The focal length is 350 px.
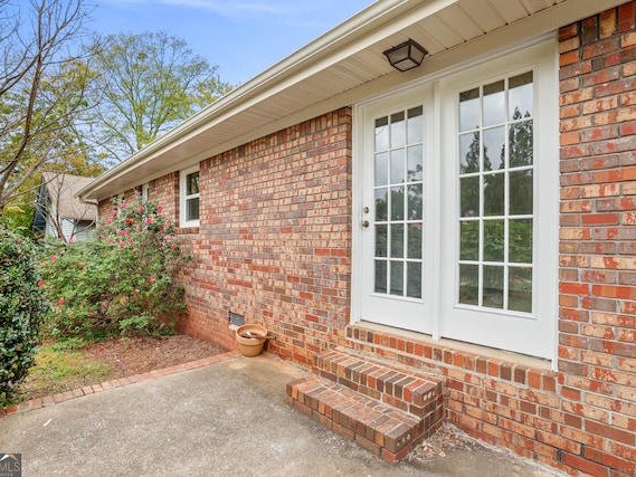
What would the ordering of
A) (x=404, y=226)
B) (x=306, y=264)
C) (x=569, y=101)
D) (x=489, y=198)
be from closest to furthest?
(x=569, y=101)
(x=489, y=198)
(x=404, y=226)
(x=306, y=264)

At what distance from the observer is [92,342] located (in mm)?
5217

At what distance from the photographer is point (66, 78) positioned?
5.62m

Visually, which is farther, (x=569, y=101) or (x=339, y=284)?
(x=339, y=284)

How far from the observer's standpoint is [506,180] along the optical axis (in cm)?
237

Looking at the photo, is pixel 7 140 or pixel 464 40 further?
pixel 7 140

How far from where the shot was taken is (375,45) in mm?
2410

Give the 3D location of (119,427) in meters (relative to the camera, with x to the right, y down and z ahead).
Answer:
(-1.45, 1.37, 2.50)

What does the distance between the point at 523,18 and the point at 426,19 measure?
58 cm

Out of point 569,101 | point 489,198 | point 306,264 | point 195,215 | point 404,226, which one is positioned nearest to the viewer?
point 569,101

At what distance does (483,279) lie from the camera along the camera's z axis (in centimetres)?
247

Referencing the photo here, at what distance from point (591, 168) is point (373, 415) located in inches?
77.7

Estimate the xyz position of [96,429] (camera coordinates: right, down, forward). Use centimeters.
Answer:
(-159, 137, 246)

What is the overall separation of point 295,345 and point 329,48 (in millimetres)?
2791

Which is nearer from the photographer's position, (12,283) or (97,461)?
(97,461)

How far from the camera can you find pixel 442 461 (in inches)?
84.0

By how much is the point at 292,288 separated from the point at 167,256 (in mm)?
2916

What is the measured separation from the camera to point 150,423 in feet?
8.36

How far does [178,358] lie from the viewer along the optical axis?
4532 millimetres

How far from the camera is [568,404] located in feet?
6.56

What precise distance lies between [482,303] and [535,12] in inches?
71.7

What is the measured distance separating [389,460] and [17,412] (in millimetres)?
2821

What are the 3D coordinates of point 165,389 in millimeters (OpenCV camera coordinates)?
(-1378, 1364, 3124)
